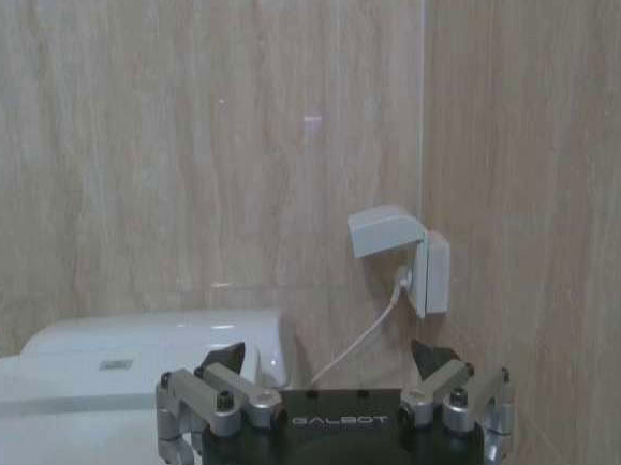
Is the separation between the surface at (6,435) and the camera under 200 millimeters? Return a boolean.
false
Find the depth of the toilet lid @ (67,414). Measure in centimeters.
40.0 centimeters
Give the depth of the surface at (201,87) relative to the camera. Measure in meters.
0.655 meters
